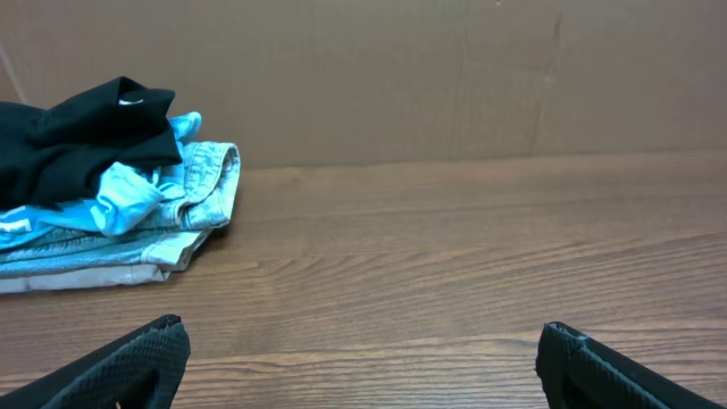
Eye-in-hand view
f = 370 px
- Quick one: depth of pixel (616, 82) (cm)?
- 59.9 centimetres
- Pixel (280, 372) or the brown cardboard wall seen at (456, 78): which one is farther away from the camera?
- the brown cardboard wall seen at (456, 78)
- How far off is pixel (574, 135) from whoever took this picture (cm)?
- 63.8 centimetres
- Guess how far pixel (21, 314) is from the lens. (Unit: cm)
- 33.3 centimetres
- For this image, determine the depth of pixel (442, 23). (Unit: cm)
- 53.3 centimetres
- Tell me which of pixel (47, 292) and pixel (347, 42) is more distant from the lens.
- pixel (347, 42)
